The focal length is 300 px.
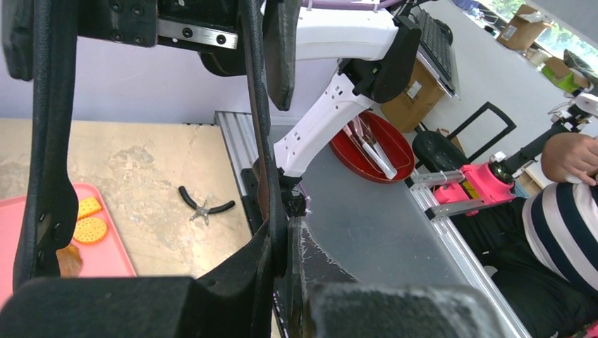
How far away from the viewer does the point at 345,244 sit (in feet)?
2.241

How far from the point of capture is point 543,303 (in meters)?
0.852

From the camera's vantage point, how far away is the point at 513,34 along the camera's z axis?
223.1cm

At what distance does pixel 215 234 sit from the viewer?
0.584 metres

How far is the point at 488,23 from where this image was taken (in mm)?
2405

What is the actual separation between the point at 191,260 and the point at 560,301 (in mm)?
1012

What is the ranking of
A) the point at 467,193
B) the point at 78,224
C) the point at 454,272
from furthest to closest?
the point at 467,193 → the point at 454,272 → the point at 78,224

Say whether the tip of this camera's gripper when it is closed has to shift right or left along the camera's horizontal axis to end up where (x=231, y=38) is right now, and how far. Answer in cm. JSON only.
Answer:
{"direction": "left", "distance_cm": 3.7}

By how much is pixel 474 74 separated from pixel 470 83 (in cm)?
7.6

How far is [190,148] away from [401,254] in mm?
560

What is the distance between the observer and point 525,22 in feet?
7.114

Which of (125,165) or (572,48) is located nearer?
(125,165)

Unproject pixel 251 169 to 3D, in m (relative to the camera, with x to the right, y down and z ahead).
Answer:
(-0.121, -0.006, 0.703)

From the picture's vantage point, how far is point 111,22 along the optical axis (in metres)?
0.161

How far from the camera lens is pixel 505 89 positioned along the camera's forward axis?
223.2 centimetres

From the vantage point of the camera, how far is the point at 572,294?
85.6 cm

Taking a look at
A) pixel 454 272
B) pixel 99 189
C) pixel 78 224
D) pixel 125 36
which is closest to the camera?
pixel 125 36

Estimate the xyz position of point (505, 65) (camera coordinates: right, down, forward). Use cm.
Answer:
(150.6, -79.0, 223.0)

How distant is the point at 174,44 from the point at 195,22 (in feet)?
0.061

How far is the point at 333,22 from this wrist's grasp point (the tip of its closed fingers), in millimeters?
270

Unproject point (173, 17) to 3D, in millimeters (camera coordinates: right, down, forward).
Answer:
(-78, -92, 179)

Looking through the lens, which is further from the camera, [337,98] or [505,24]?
[505,24]

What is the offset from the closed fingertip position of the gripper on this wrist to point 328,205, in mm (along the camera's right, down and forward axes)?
(68, 58, 588)

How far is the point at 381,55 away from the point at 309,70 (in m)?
0.432

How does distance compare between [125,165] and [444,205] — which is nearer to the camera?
[125,165]

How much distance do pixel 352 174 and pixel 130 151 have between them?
1.801ft

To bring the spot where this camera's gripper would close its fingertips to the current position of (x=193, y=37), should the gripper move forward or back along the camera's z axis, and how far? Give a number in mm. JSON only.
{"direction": "forward", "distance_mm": 35}
